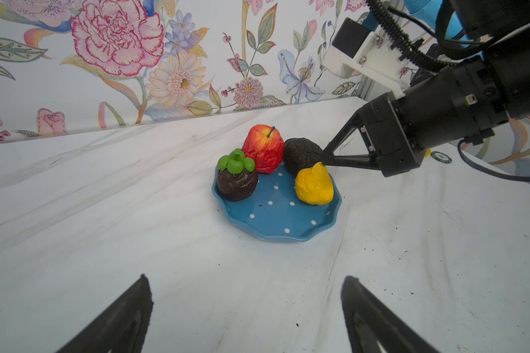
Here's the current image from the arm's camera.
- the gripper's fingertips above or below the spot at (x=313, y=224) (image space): Below.
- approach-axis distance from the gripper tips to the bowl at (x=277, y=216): 6.6 in.
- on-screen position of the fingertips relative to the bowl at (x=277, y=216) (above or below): Below.
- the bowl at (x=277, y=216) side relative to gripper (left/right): Right.
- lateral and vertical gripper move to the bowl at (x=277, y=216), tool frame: Right: 1.6 in, down: 3.6 in.
